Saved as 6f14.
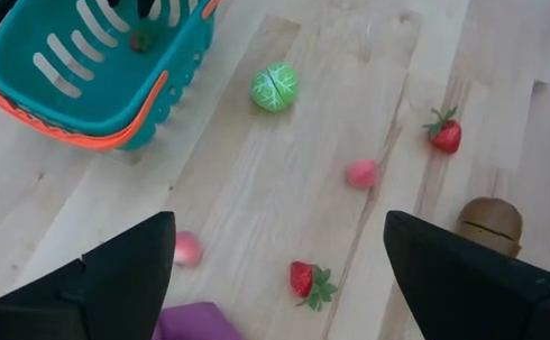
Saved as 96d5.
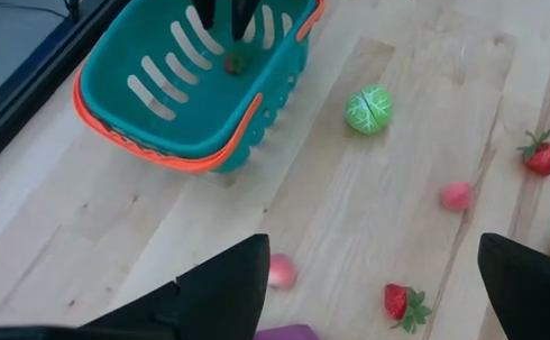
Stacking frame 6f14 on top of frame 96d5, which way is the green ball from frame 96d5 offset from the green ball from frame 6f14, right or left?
right
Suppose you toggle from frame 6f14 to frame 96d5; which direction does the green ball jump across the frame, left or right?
right
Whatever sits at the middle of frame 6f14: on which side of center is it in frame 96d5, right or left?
right
